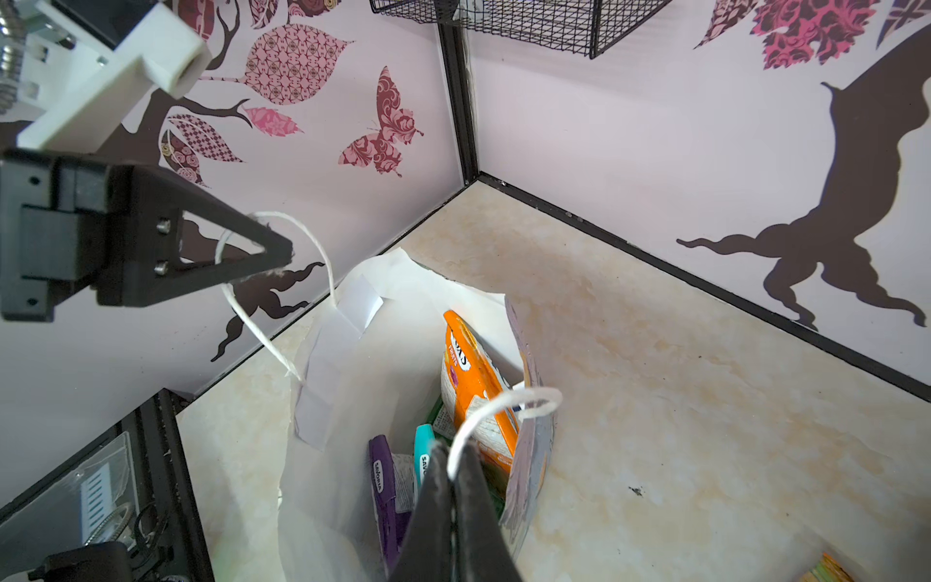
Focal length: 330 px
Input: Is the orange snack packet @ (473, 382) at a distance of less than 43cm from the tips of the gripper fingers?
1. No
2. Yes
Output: 2
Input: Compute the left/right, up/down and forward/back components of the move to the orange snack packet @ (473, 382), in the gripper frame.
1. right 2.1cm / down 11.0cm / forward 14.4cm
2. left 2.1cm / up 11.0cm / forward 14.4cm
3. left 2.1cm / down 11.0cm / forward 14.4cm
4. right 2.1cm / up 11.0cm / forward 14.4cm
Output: 1
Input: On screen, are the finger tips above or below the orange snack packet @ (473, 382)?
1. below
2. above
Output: 1
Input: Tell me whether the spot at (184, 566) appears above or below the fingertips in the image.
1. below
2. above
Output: 1
